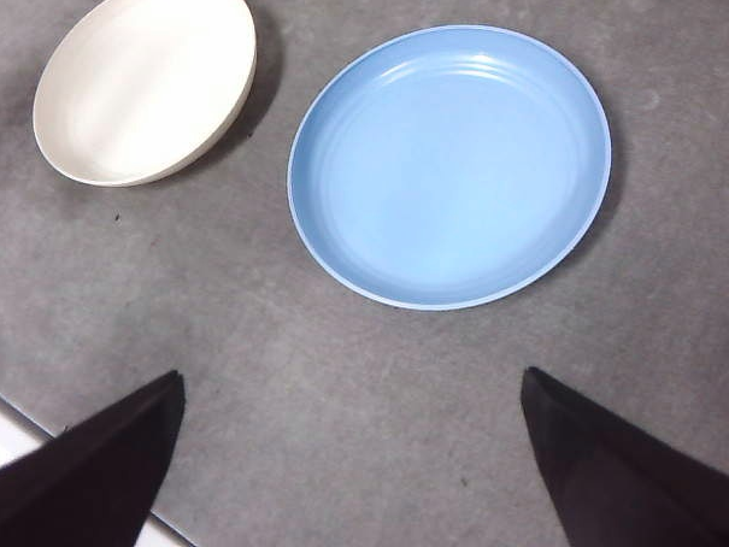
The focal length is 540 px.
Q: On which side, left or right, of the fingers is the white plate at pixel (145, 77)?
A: Left
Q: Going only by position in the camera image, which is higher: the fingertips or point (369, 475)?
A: The fingertips
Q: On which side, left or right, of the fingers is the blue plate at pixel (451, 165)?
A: Right
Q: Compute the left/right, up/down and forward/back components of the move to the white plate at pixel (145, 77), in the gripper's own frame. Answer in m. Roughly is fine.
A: 0.18 meters to the left, 0.05 meters up, 0.38 meters forward
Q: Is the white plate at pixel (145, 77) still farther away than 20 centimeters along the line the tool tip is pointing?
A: Yes
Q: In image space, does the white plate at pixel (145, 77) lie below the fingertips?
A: No
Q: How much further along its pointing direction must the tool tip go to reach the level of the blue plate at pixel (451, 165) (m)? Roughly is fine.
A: 0.25 meters
